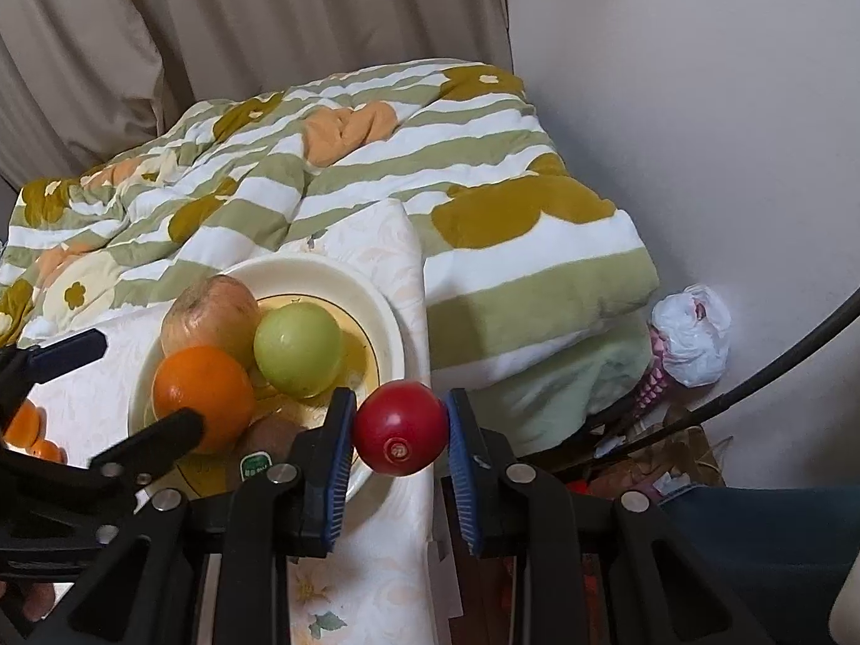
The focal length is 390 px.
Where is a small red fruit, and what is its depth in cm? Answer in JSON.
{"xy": [399, 428], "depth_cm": 10.2}
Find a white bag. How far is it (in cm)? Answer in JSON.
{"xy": [690, 333], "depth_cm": 45.9}
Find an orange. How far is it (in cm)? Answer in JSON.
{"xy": [203, 389], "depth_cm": 16.7}
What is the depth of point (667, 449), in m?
0.530
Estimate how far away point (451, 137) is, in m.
0.684
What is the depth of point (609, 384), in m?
0.495
